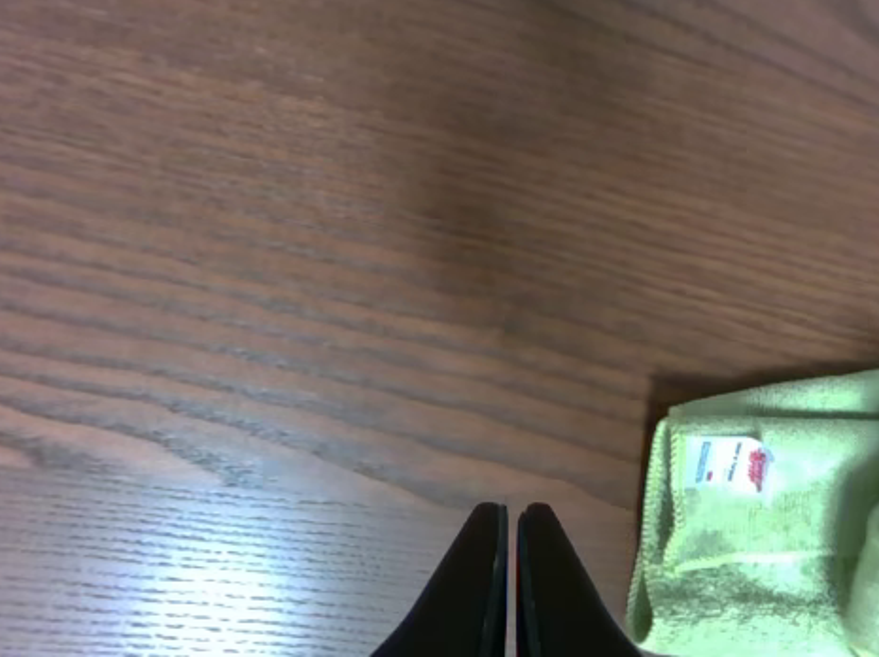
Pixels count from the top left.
Prompt: For my lab report, what is the width of the small white tag, in cm?
Response: 2.0 centimeters

Prompt: what depth is the small white tag at
[cm]
Response: 23.6 centimeters

